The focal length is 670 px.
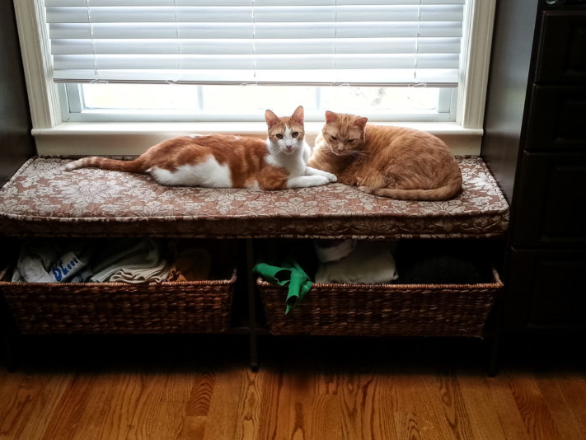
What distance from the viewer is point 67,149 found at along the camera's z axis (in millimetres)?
2177

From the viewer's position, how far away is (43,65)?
2.08 meters

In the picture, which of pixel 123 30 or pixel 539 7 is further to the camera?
pixel 123 30

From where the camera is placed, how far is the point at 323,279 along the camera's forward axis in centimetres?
190

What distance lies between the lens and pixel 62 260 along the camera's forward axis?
191 centimetres

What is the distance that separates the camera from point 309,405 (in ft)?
6.28

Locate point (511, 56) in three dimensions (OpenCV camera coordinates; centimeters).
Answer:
(59, -44, 179)

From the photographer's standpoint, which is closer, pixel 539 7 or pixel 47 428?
pixel 539 7

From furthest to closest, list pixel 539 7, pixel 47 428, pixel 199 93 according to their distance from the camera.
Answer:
pixel 199 93, pixel 47 428, pixel 539 7

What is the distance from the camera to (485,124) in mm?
2096

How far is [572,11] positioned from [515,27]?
0.72 feet

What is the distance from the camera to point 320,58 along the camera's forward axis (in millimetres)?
2084

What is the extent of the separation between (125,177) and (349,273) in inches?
28.4

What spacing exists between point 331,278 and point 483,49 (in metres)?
0.83

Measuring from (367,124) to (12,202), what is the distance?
1.05 metres

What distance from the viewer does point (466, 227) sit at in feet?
5.91

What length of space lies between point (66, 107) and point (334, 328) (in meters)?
1.15

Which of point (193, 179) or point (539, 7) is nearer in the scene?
point (539, 7)

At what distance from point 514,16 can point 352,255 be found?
78 centimetres

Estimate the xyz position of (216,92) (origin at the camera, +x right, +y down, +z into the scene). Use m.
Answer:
(-0.26, -0.43, 2.23)

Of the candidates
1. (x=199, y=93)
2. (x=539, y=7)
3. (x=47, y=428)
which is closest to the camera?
(x=539, y=7)

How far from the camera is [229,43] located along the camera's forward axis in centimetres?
208

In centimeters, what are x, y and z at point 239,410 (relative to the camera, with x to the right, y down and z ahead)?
(-15, 54, 190)
